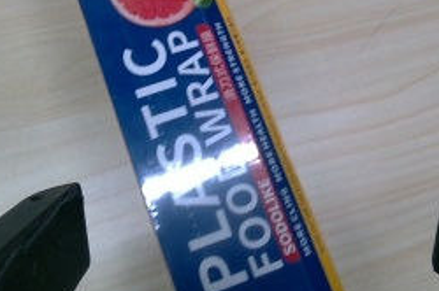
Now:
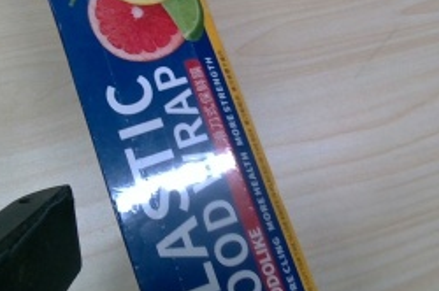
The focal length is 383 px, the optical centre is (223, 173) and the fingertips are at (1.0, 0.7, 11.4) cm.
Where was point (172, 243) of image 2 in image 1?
[186, 193]
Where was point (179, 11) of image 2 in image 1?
out of view
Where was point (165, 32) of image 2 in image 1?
out of view
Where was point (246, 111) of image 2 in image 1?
[254, 73]
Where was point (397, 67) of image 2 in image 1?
[399, 43]
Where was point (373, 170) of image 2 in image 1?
[376, 141]
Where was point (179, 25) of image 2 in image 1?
out of view
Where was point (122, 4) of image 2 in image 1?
out of view
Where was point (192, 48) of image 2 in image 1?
[202, 14]
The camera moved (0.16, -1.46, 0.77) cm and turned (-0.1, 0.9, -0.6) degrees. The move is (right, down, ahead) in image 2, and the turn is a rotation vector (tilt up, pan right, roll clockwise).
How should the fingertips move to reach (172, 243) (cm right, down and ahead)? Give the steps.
Match in image 1: (186, 193)
Lens distortion: small
With the camera's turn undone = (186, 193) rotated by (0.1, -0.9, 0.6) degrees = (180, 192)
Parallax in y = 192 − 243 = -51 px
Pixels from centre = 192 − 173 = 19 px
Depth = (focal length × move down − pixels from centre × move ahead) ÷ parallax = (383 × (-1.46) − 19 × 0.77) ÷ (-51) = (-559.18 − 14.63) ÷ (-51) = -573.81 ÷ (-51) = 11.3 cm
Right of the camera = (x − centre x) × depth ÷ focal length = (172 − 223) × 11.3 ÷ 383 = -1.5 cm
Down from the camera = (y − centre y) × depth ÷ focal length = (243 − 173) × 11.3 ÷ 383 = 2.1 cm
Offset = (right, down, depth) − fingertips = (-1.5, 2.1, 11.3) − (1.0, 0.7, 11.4) = (-2.5, 1.4, -0.1) cm
Between the fingers? maybe
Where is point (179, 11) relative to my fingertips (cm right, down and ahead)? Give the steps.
Match in image 1: out of view, so can't triangulate
Estimated depth ≈ 12.4 cm
Right of the camera = (x − centre x) × depth ÷ focal length = (179 − 223) × 12.4 ÷ 383 = -1.4 cm
Down from the camera = (y − centre y) × depth ÷ focal length = (11 − 173) × 12.4 ÷ 383 = -5.2 cm
Offset = (right, down, depth) − fingertips = (-1.4, -5.2, 12.4) − (1.0, 0.7, 11.4) = (-2.4, -5.9, 1.0) cm
Between the fingers? no
